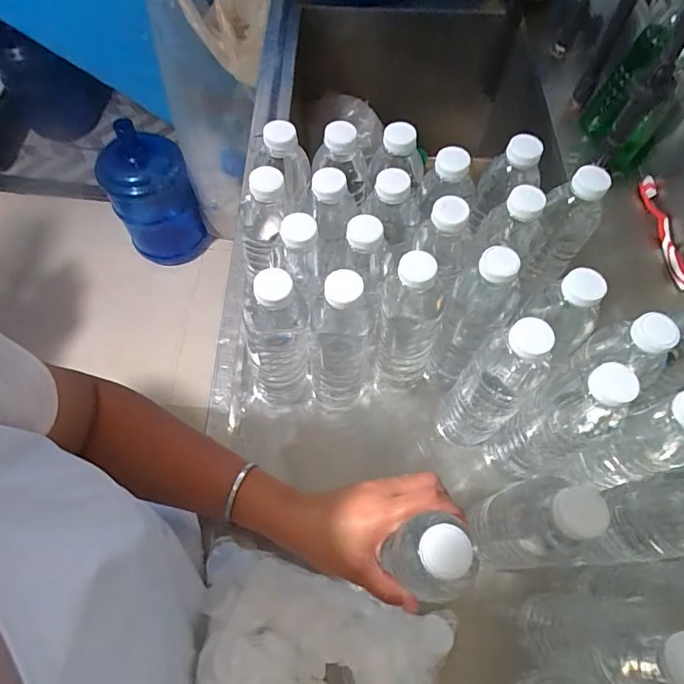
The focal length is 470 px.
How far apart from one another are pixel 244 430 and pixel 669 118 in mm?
717

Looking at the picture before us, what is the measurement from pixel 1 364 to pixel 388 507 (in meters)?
0.271

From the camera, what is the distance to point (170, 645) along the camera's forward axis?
1.041 feet

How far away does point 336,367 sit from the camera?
0.525 metres

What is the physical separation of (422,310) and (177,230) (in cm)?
136.6

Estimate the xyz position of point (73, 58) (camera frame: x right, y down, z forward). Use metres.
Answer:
(-0.826, -0.874, 1.436)

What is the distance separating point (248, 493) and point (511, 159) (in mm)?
393

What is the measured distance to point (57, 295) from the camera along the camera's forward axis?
1.864 metres

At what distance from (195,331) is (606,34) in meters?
1.655

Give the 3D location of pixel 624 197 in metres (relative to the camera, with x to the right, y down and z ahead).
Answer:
(0.438, -0.224, 0.722)

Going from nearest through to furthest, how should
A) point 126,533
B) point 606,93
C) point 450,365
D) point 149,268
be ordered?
point 126,533 < point 450,365 < point 606,93 < point 149,268

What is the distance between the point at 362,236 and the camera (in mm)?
397

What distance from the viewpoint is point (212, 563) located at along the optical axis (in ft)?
1.444

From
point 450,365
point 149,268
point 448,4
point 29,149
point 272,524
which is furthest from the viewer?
point 29,149

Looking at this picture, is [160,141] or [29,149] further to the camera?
[29,149]

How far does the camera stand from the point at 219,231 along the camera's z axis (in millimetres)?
1663

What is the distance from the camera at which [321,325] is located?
488mm

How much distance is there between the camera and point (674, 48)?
0.540m

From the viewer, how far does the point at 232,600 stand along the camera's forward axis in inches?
15.67

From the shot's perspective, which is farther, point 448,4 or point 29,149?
point 29,149

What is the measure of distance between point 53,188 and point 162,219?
26.84 inches

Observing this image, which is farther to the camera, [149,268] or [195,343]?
[195,343]

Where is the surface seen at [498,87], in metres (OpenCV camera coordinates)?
(0.390, -0.635, 1.163)
